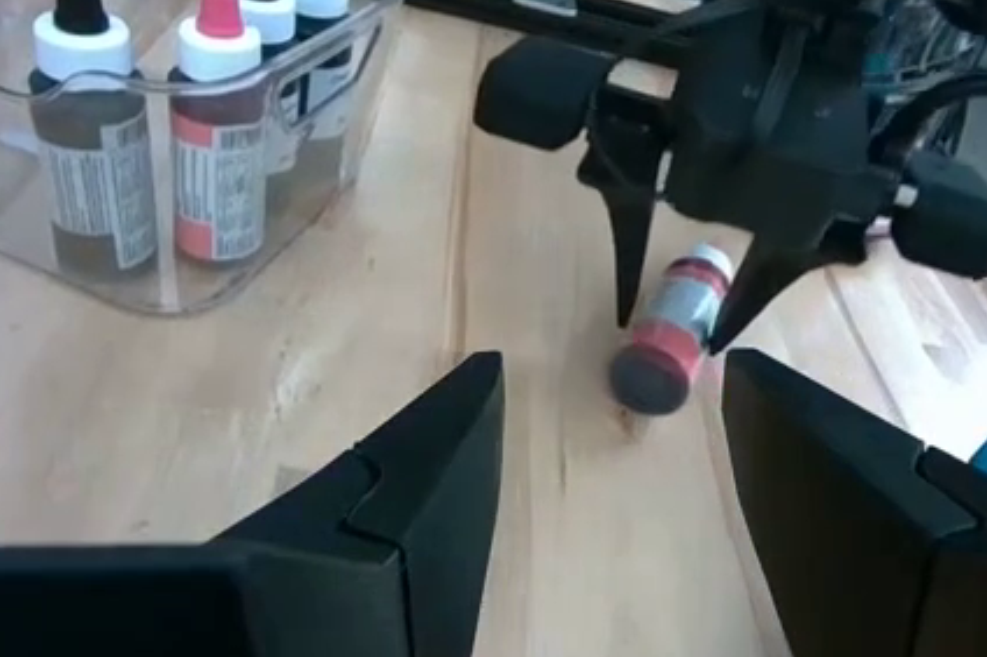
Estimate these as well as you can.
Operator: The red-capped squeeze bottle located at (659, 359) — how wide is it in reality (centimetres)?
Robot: 2.8 cm
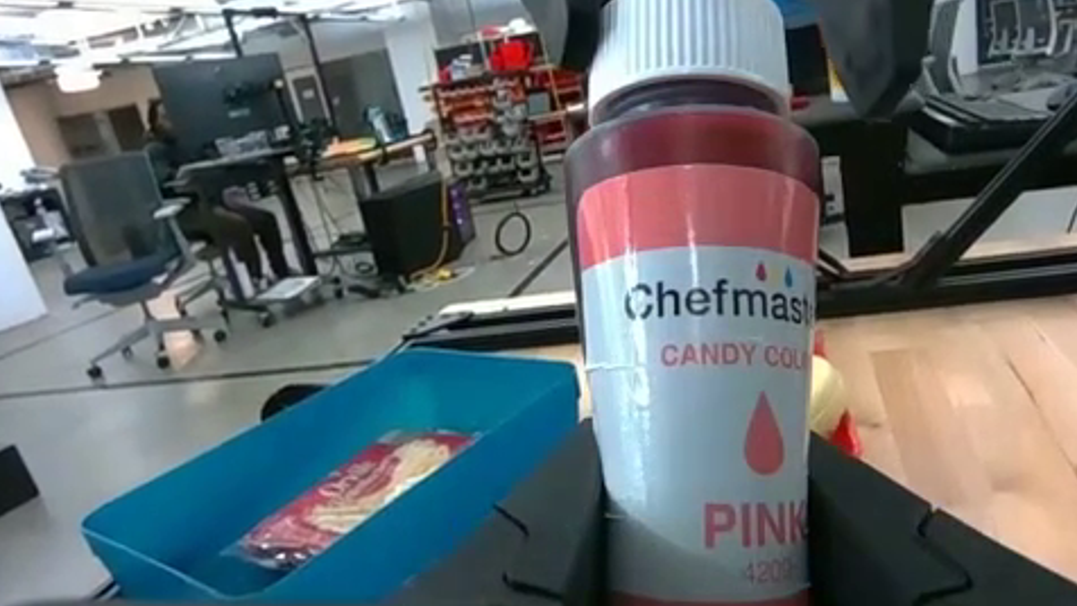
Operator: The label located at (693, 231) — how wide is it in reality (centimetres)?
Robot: 2.2 cm
